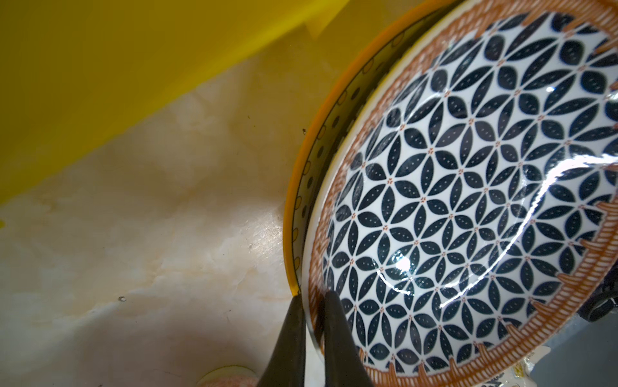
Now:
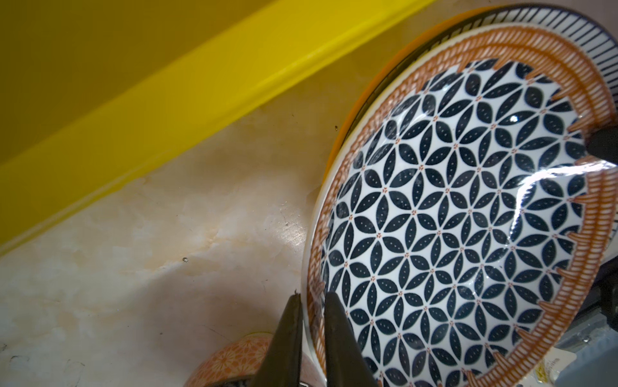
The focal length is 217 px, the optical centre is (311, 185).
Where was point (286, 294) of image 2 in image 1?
[256, 322]
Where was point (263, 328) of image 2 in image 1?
[230, 362]
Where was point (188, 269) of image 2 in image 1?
[127, 309]
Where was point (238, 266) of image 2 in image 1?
[194, 299]
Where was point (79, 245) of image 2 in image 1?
out of view
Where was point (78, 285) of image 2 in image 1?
out of view
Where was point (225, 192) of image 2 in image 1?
[167, 215]
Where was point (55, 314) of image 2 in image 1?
out of view
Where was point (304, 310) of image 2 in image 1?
on the gripper
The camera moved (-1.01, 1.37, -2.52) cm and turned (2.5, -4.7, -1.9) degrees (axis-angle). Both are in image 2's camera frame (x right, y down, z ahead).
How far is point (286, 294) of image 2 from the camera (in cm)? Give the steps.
In image 1: (256, 322)
Lens distortion: small, but non-square pixels can throw off triangulation
Estimated depth ≈ 18.0 cm
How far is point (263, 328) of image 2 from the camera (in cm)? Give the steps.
In image 1: (230, 362)
Lens distortion: small, but non-square pixels can throw off triangulation
Estimated depth ≈ 18.6 cm
